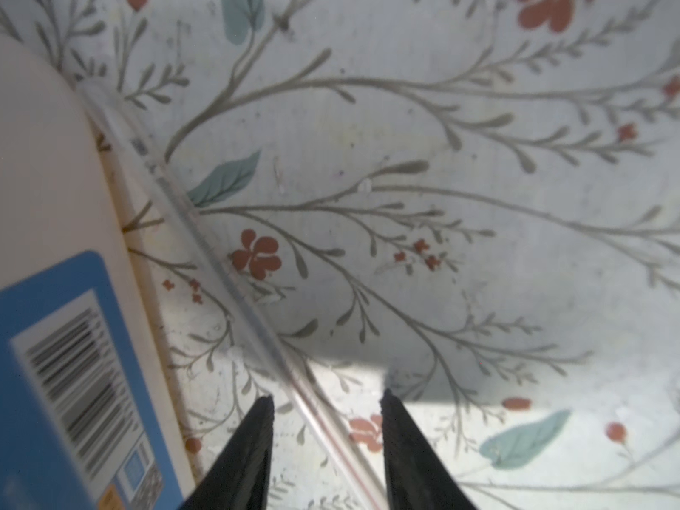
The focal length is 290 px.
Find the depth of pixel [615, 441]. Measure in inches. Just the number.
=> 3.8
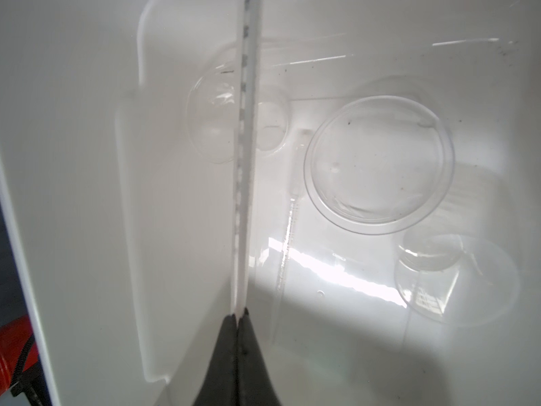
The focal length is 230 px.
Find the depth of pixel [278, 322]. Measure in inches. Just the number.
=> 10.1
